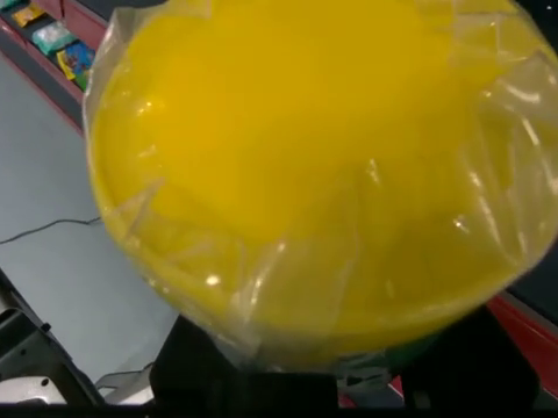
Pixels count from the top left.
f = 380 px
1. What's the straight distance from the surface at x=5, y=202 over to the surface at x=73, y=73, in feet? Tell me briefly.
About 2.6 ft apart.
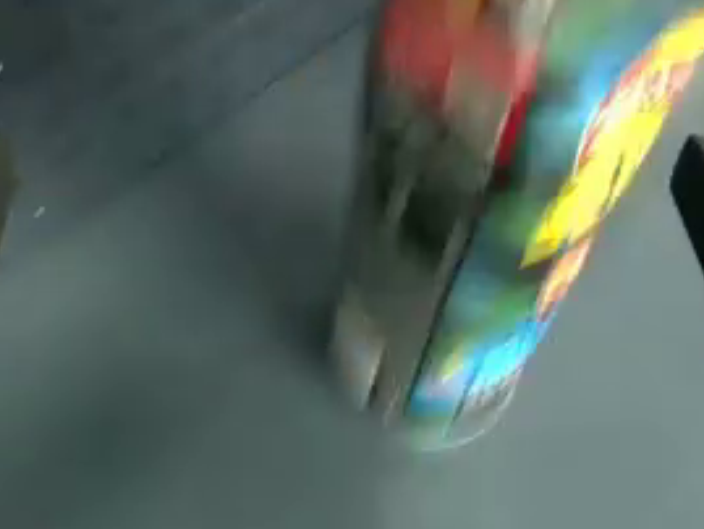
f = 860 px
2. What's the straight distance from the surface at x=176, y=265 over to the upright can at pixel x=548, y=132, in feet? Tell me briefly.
About 0.6 ft apart.
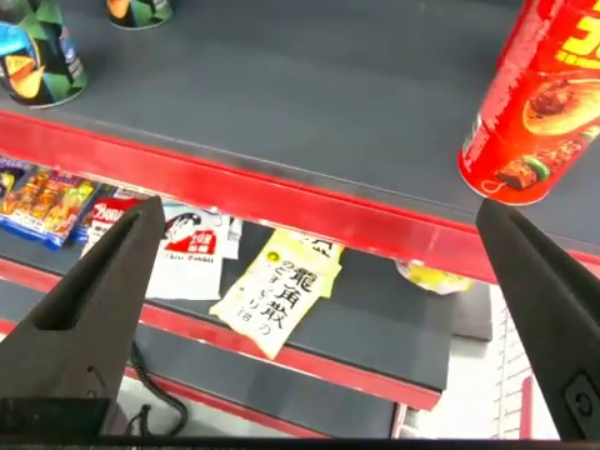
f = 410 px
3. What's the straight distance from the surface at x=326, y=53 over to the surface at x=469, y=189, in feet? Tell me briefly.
About 0.6 ft apart.
